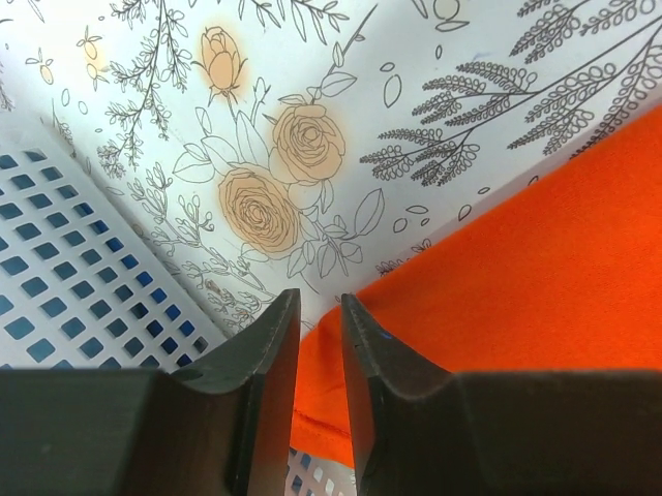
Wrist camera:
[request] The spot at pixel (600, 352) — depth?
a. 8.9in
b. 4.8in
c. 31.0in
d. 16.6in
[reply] b
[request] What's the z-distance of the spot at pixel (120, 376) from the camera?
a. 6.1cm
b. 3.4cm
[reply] b
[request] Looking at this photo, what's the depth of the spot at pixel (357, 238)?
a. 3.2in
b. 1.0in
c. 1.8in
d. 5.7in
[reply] d
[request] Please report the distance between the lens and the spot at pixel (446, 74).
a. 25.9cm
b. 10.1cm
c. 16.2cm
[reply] b
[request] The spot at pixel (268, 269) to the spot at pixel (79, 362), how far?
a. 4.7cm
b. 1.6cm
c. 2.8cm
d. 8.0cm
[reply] d
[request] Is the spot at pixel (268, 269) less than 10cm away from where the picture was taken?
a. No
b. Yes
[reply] a
